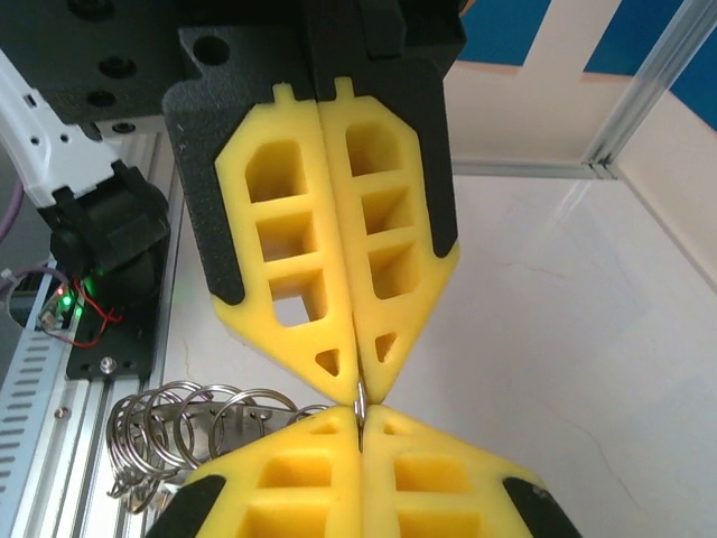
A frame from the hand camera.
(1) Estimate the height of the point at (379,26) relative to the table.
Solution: roughly 36.5 cm
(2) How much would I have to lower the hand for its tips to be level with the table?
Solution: roughly 30.5 cm
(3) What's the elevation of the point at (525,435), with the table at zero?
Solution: roughly 0.0 cm
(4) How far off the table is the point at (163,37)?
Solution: roughly 35.8 cm
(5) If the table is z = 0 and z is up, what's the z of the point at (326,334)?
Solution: roughly 32.4 cm
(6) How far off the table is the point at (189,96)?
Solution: roughly 35.5 cm
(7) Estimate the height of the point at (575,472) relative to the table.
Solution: roughly 0.0 cm
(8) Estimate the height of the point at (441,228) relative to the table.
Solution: roughly 33.7 cm
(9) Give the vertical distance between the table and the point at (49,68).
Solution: roughly 35.1 cm
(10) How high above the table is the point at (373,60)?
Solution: roughly 36.0 cm
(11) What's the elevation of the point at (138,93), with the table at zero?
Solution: roughly 34.3 cm
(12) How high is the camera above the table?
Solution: roughly 39.7 cm
